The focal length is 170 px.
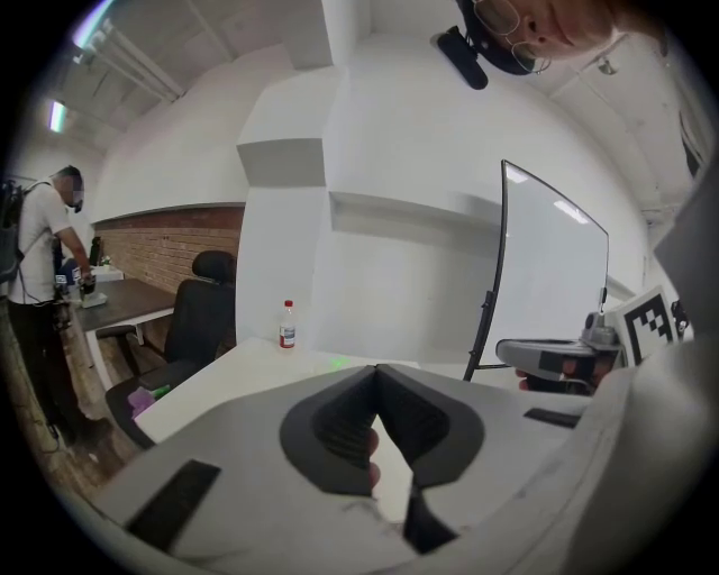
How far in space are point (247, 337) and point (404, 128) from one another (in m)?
1.294

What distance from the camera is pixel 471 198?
0.692 meters

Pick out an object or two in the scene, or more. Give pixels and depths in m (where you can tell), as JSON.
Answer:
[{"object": "person", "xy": [45, 259]}, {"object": "bottle", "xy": [289, 325], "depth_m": 0.620}, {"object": "office chair", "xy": [203, 304]}, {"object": "stand", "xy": [551, 271]}]

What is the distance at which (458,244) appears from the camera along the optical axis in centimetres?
87.2

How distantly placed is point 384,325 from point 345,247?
466 mm

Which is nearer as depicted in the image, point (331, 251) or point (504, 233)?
point (504, 233)

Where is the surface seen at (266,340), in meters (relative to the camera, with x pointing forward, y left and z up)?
(0.688, 0.448, -0.259)

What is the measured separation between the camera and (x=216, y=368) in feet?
1.329

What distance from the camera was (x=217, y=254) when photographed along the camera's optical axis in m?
0.826

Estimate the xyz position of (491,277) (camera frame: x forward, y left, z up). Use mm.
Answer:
(889, -765, 38)

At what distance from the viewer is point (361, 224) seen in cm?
86.0

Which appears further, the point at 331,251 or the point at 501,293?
the point at 331,251

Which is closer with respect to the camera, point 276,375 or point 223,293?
point 276,375

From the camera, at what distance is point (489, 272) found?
886 millimetres

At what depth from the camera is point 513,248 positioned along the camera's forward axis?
550 mm

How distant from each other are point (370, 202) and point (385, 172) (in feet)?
0.524

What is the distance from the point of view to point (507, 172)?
1.685ft

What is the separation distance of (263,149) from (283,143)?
3.98 inches
